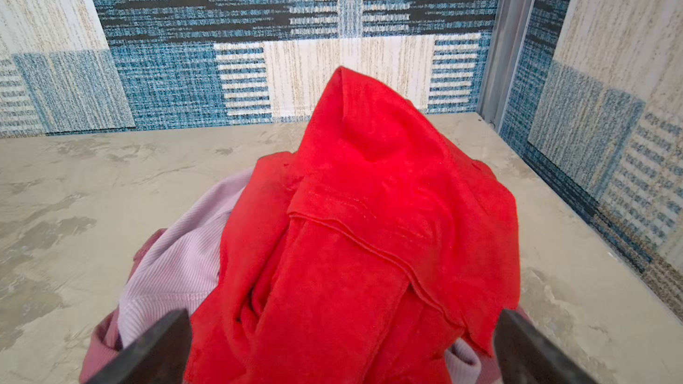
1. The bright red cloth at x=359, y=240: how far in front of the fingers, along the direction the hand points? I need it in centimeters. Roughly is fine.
4
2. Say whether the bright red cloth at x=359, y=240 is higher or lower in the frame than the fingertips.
higher
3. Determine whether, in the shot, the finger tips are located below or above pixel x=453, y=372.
above
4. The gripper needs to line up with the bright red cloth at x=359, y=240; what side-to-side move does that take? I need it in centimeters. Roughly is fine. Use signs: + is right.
1
